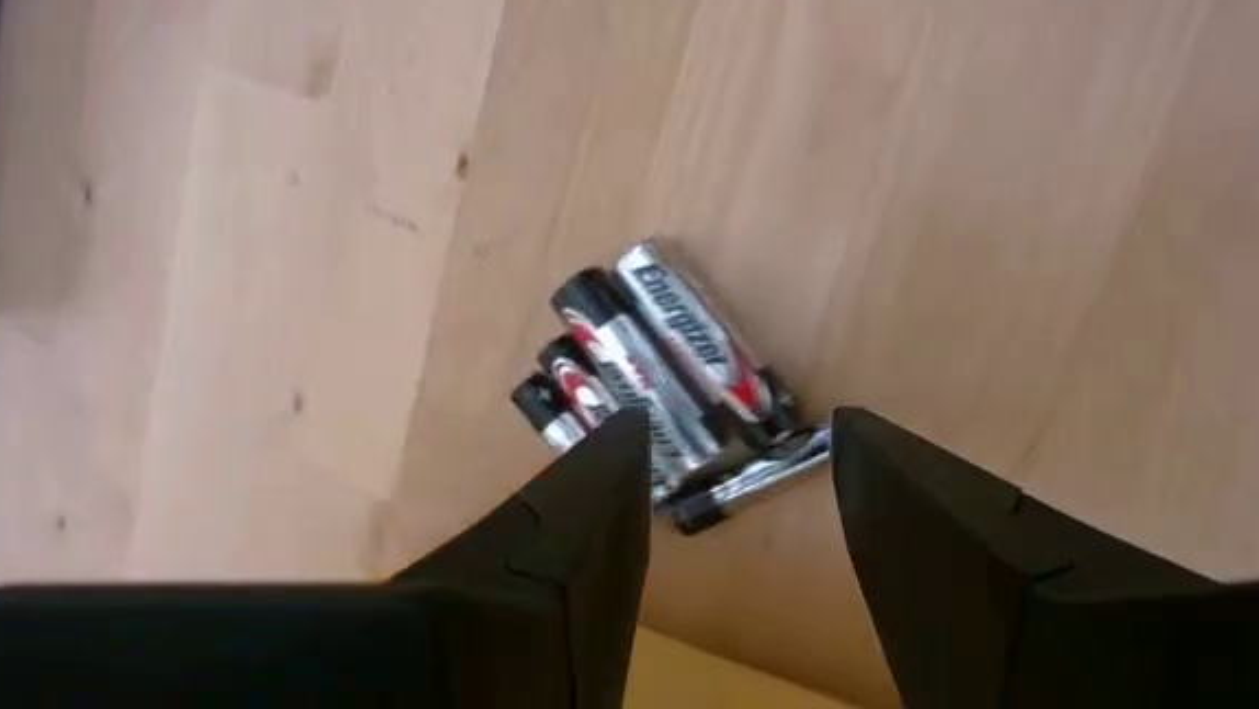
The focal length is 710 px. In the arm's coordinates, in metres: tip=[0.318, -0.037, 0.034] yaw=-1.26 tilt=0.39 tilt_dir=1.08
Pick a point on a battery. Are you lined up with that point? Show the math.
Battery: at (711, 356)
Going straight down, the gripper lands at: (777, 402)
Error right in the picture ≈ -0.014 m
Error up in the picture ≈ 0.010 m
Picture right, in the arm's axes = (cos(yaw), sin(yaw)) = (cos(-1.26), sin(-1.26)) = (0.306, -0.952)
Picture up, in the arm's axes = (-sin(yaw), cos(yaw)) = (0.952, 0.306)
Move = error right × picture right + error up × picture up = -0.014 × (0.306, -0.952) + 0.010 × (0.952, 0.306) = (0.005, 0.016) m
Target = tip + move = (0.318, -0.037) + (0.005, 0.016) = (0.323, -0.021) m
Length of the move = √(0.005² + 0.016²) = 0.017 m
Lined up (within 0.02 m)? 0.017 < 0.02, so yes
